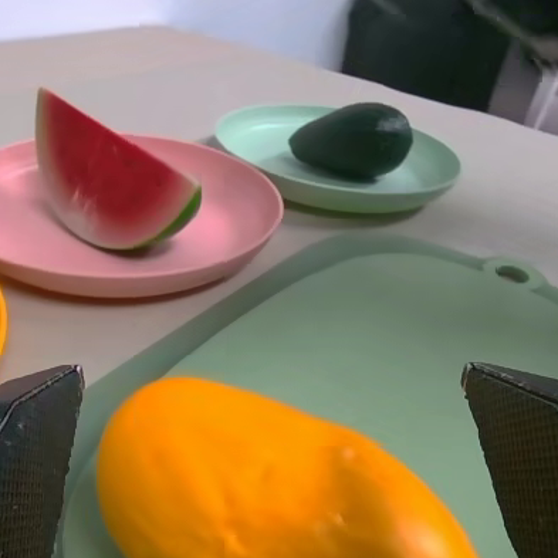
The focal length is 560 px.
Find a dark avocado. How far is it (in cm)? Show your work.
Location: (352, 137)
Edges: (310, 167), (407, 118)
Span in the image = sqrt((407 - 310)^2 + (167 - 118)^2) = 109 px
Physical span ≈ 7.6 cm
Depth = focal length * physical span / span in the image = 560 * 7.6 / 109 = 39.0 cm
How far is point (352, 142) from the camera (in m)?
0.386
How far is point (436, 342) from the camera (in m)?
0.266
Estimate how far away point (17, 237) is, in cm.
30.9
